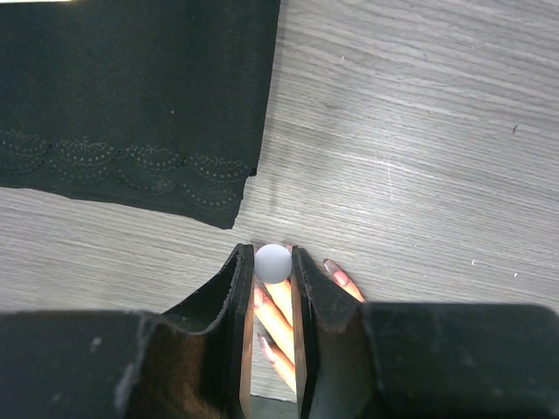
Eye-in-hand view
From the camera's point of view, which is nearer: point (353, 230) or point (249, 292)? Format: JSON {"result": "point (249, 292)"}
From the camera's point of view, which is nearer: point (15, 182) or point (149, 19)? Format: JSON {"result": "point (149, 19)"}
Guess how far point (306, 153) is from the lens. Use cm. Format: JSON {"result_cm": 19.9}
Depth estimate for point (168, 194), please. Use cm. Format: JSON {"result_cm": 19.5}
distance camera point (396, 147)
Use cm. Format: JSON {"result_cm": 19.7}
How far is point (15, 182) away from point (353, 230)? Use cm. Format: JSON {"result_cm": 20.5}
